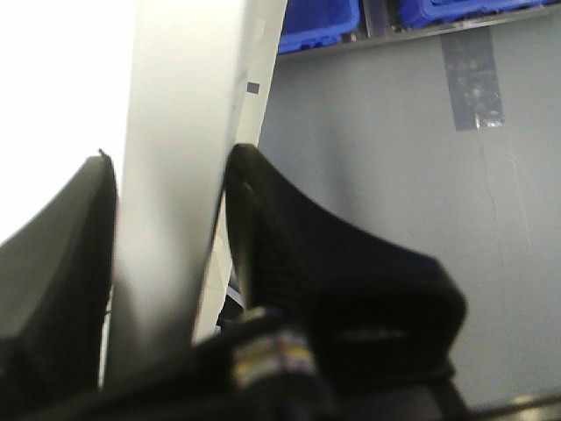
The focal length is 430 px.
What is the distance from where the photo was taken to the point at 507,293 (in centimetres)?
104.5

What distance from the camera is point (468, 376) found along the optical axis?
1.136m

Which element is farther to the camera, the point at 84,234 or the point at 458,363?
the point at 458,363

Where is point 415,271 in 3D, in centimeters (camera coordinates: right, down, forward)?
(2.0, 1.1, 6.4)

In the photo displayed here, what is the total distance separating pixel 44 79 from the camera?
12.20 inches

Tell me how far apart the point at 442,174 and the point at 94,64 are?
2.588 ft

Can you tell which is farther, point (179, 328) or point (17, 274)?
point (179, 328)

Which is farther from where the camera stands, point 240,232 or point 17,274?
point 240,232

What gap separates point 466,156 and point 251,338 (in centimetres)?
96.7

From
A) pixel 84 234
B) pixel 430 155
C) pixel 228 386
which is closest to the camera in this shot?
pixel 228 386

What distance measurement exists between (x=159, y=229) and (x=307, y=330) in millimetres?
56

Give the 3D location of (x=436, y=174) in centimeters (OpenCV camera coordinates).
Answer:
(33.6, -4.7, 93.0)

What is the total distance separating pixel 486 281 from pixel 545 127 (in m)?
0.371

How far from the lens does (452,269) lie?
1.029m

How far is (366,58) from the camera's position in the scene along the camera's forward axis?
3.169 ft

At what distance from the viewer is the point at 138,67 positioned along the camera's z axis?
0.100m

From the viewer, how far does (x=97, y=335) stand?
9.4cm

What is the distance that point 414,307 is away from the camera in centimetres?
6.3

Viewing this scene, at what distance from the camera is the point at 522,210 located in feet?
3.261

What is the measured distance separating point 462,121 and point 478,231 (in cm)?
25.1

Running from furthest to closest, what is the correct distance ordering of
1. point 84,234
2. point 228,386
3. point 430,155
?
1. point 430,155
2. point 84,234
3. point 228,386

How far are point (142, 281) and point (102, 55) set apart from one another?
25.3 centimetres

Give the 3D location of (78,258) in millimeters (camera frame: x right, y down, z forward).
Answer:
(-37, 12, 81)
